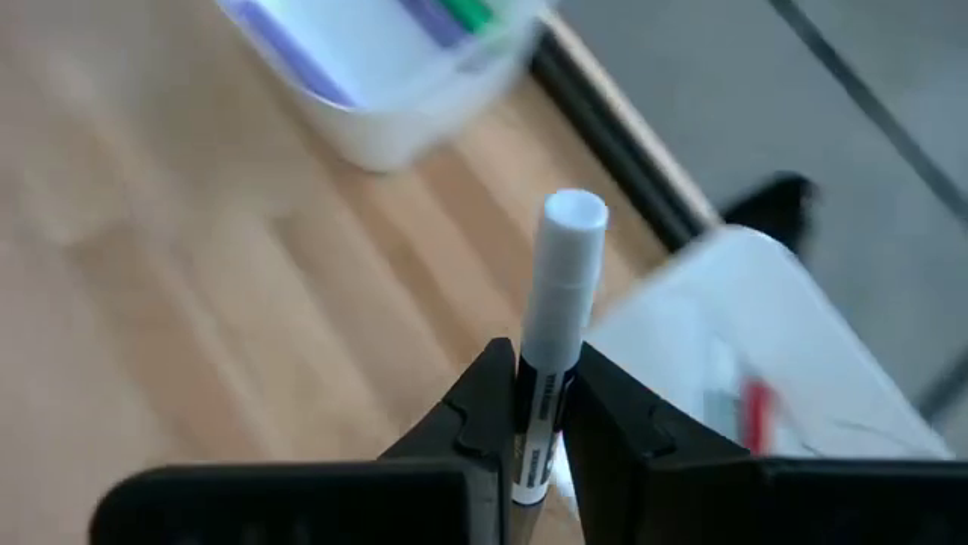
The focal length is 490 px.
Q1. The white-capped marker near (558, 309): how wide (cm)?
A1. 1.0 centimeters

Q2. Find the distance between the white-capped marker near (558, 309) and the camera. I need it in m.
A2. 0.078 meters

